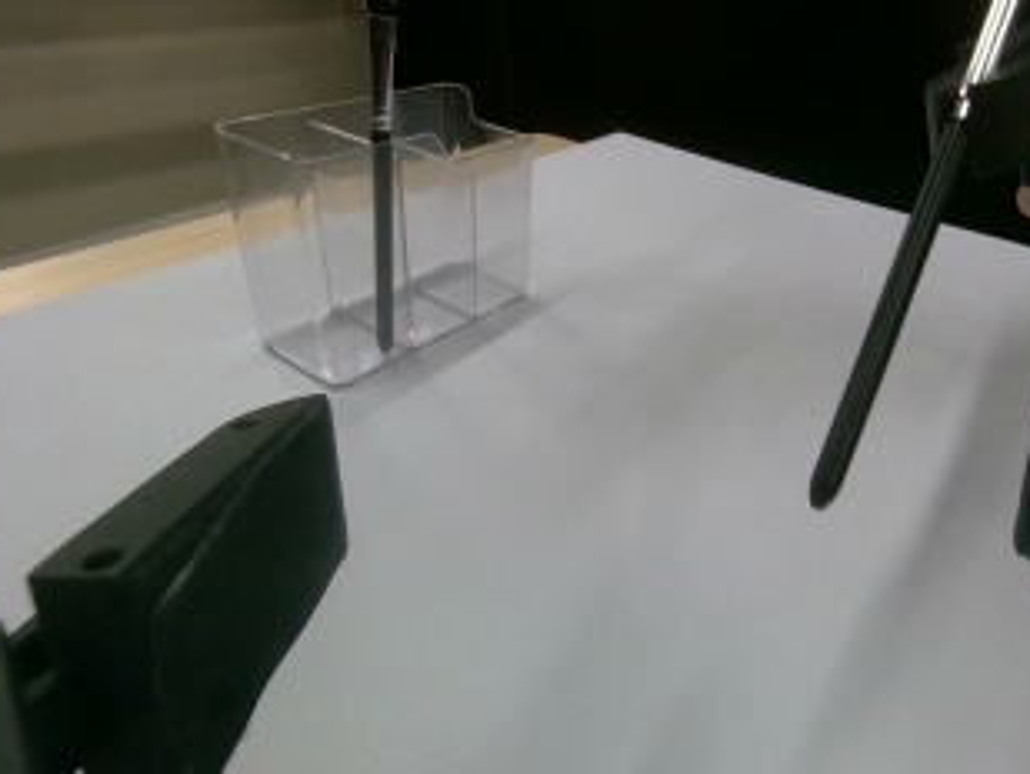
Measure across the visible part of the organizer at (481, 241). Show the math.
Real size ≈ 13.1 cm
Edges: (246, 261), (529, 199)
Size in pixels = √((529 - 246)² + (261 - 199)²) = 290 px
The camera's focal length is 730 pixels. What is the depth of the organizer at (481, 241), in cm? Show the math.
Depth = focal length × real size / size in pixels = 730 × 13.1 / 290 = 33.0 cm
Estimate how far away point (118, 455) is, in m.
0.265
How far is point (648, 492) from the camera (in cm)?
27.3
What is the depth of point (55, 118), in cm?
121.1
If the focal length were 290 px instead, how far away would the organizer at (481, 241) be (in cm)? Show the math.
Depth = focal length × real size / size in pixels = 290 × 13.1 / 290 = 13.1 cm
